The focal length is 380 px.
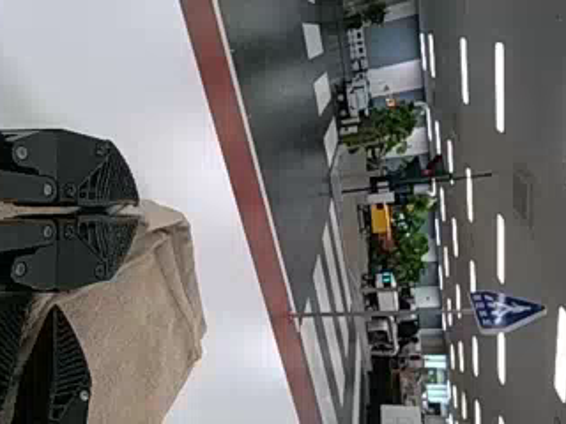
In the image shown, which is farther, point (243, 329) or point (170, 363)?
point (243, 329)

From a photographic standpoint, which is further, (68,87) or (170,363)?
(170,363)

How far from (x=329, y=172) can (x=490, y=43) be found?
3.13 meters

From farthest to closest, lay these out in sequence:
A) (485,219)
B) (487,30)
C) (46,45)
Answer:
(485,219) > (487,30) > (46,45)

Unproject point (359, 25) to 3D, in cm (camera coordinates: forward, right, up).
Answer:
(1344.9, 267.9, 654.0)

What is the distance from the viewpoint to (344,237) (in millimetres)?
7267

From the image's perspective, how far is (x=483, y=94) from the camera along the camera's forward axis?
6.58m

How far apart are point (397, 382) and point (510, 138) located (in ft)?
18.56

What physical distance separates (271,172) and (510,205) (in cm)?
416.9

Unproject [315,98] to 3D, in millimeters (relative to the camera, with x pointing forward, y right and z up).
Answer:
(6420, 539, 1908)

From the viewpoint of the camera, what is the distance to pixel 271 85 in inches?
156.50

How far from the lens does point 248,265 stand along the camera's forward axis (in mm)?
590

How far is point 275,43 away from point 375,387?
731.9 cm

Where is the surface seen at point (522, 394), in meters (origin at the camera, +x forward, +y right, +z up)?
(5.674, 3.466, -2.655)

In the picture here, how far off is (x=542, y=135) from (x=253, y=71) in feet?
10.95

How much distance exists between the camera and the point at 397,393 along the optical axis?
8351 millimetres

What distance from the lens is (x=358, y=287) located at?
8091mm

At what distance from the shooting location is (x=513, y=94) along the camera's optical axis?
5.20 meters

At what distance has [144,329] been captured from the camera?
32.4 centimetres

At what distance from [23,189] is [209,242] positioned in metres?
0.34

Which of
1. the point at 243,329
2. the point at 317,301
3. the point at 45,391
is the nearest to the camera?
the point at 45,391

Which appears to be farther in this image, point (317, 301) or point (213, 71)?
point (317, 301)

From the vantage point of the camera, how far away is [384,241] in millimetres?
10575
